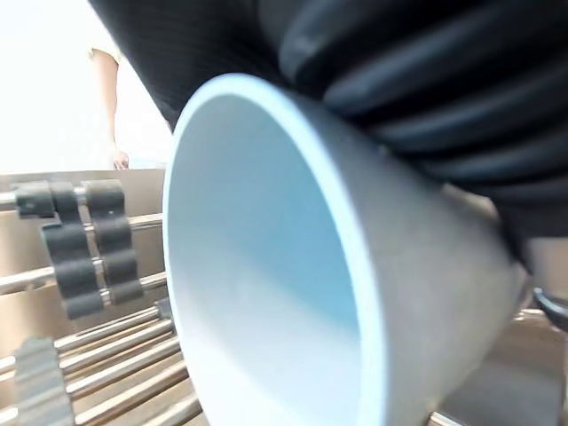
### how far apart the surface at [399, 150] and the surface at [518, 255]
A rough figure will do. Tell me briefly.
The real-world distance between the surface at [399, 150] and the surface at [518, 255] is approximately 0.05 meters.

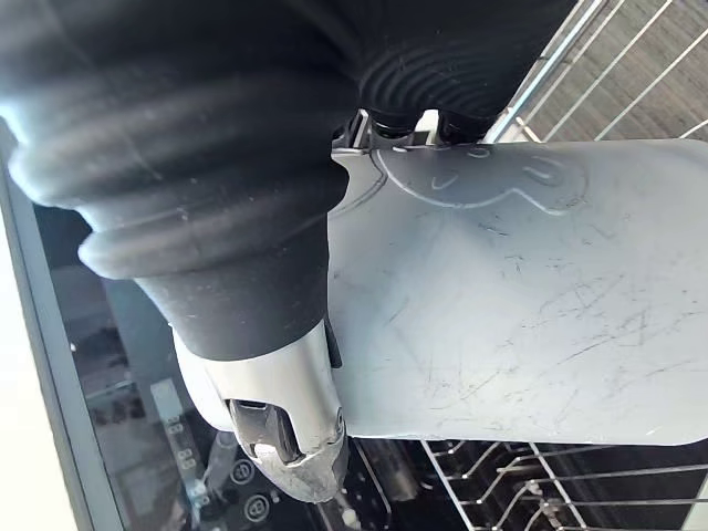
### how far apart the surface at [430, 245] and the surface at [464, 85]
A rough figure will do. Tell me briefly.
The real-world distance between the surface at [430, 245] and the surface at [464, 85] is approximately 0.04 meters.

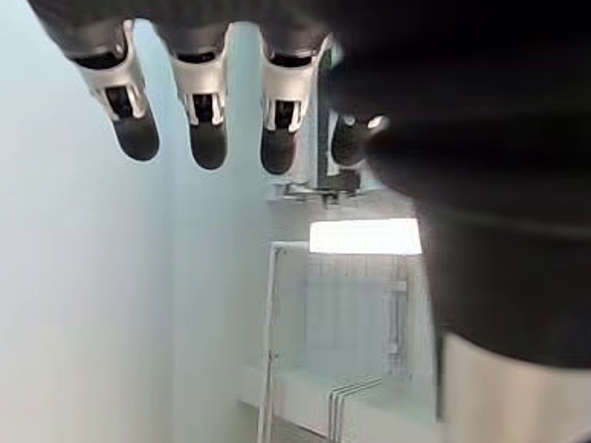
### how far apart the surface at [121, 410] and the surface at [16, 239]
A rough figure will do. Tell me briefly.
The real-world distance between the surface at [121, 410] and the surface at [16, 239] is approximately 0.76 meters.

